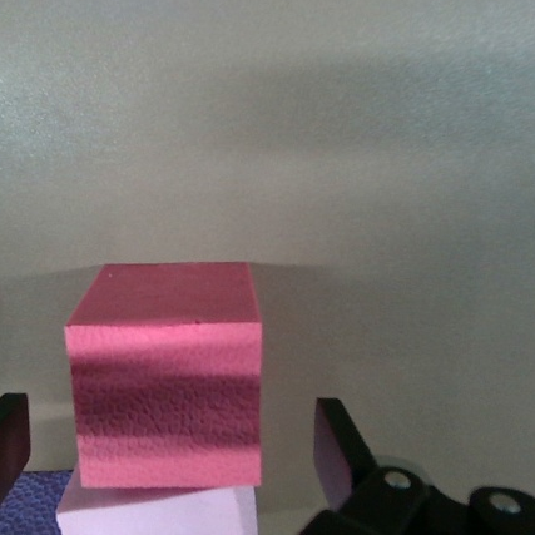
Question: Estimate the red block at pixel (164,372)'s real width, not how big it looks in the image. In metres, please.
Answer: 0.060 metres

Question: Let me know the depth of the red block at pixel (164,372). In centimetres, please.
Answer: 15.3 centimetres

